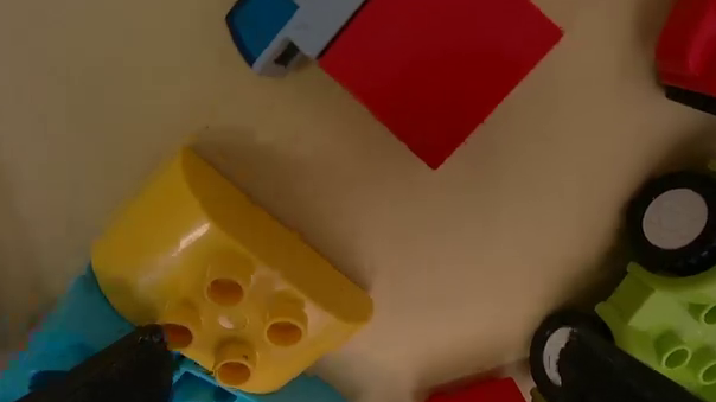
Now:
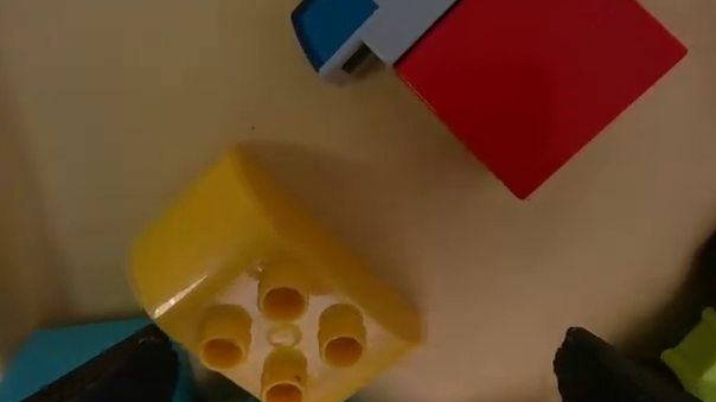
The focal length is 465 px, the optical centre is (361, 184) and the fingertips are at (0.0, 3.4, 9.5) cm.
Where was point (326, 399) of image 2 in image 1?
[275, 374]
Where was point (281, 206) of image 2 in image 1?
[225, 203]
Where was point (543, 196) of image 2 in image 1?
[466, 168]
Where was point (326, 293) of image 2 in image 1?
[265, 282]
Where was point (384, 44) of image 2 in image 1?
[307, 40]
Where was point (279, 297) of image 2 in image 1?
[222, 286]
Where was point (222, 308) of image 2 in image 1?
[172, 297]
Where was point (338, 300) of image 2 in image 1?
[277, 287]
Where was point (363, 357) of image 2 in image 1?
[304, 338]
